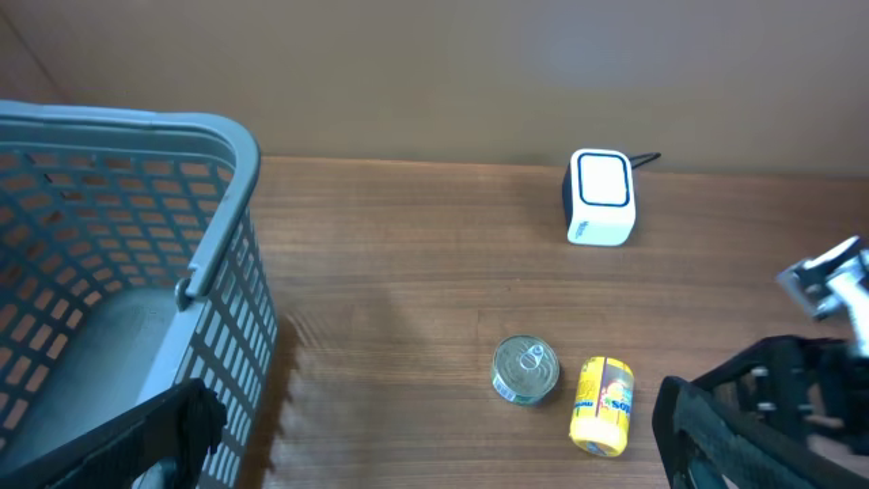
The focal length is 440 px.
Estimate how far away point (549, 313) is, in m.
0.583
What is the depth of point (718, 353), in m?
0.554
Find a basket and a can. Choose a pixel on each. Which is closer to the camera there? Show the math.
Basket: at (137, 313), depth: about 53.2 cm
Can: at (604, 391), depth: about 46.5 cm
Depths: 46.5 < 53.2
Closer: can
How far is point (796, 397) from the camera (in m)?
0.258
